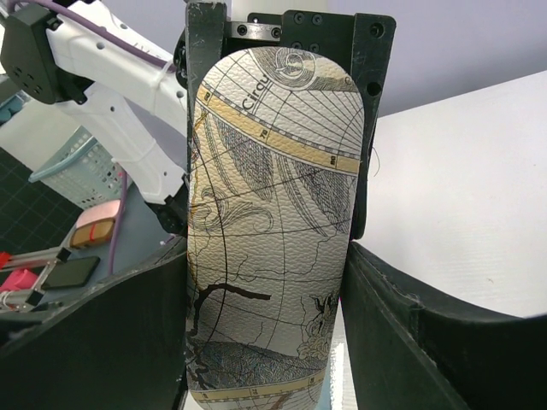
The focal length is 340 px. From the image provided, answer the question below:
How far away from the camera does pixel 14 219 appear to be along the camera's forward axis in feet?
6.551

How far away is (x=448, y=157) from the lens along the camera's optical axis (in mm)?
513

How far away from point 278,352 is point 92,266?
771 mm

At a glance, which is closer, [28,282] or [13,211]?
[28,282]

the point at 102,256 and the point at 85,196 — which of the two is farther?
the point at 85,196

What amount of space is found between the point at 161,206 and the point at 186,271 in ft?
1.409

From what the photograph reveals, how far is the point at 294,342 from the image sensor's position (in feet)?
0.385

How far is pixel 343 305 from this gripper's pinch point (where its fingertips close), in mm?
42

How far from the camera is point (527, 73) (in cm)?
58.6

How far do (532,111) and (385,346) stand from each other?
0.575 metres

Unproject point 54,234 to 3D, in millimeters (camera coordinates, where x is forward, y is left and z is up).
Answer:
(2150, 1405, -206)

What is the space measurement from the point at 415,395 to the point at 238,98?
0.091m

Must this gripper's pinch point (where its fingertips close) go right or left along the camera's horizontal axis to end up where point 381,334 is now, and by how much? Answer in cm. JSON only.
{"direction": "right", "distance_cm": 3.2}

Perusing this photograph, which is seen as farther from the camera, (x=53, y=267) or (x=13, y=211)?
(x=13, y=211)

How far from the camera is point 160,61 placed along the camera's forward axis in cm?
32.2

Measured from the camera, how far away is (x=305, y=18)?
183 mm

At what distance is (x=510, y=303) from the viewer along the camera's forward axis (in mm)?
348

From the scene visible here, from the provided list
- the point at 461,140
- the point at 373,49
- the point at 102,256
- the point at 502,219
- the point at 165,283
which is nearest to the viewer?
the point at 165,283

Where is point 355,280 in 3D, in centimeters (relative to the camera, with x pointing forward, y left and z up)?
(11.4, -2.8, -2.7)

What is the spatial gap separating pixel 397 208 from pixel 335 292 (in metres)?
0.411

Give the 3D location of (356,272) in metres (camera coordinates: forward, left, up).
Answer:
(0.112, -0.028, -0.023)

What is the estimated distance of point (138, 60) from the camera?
0.321 metres

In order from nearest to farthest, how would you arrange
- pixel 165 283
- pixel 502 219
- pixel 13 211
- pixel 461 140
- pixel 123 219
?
pixel 165 283 < pixel 502 219 < pixel 461 140 < pixel 123 219 < pixel 13 211

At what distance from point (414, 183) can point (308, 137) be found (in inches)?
17.88

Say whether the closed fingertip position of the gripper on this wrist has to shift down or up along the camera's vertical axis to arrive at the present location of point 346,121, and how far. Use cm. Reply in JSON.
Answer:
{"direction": "up", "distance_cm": 4.5}

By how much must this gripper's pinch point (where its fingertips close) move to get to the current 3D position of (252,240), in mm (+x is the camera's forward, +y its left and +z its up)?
(-40, 4, 6)

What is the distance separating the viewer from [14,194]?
6.611ft
